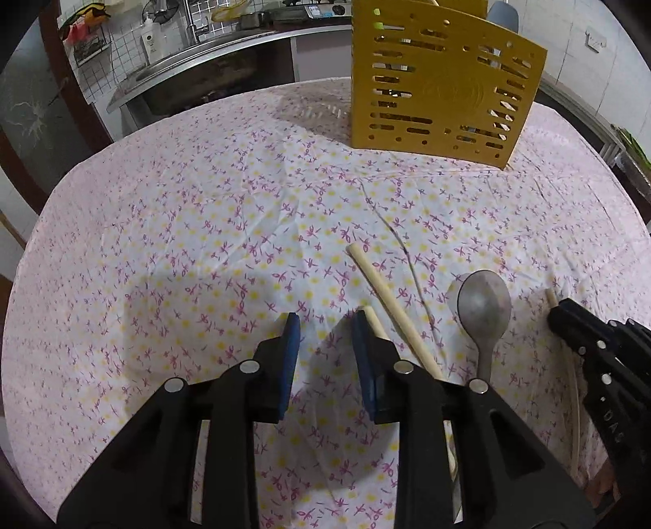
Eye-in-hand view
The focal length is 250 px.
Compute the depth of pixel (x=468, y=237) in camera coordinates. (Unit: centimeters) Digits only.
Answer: 14.6
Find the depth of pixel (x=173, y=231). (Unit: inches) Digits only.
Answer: 6.1
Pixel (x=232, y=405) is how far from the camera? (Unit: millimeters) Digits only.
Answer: 57
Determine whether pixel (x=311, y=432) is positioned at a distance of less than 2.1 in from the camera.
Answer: no
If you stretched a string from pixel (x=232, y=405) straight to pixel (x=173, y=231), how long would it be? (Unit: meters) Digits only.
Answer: 0.142
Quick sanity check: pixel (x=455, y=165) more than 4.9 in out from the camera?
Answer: yes
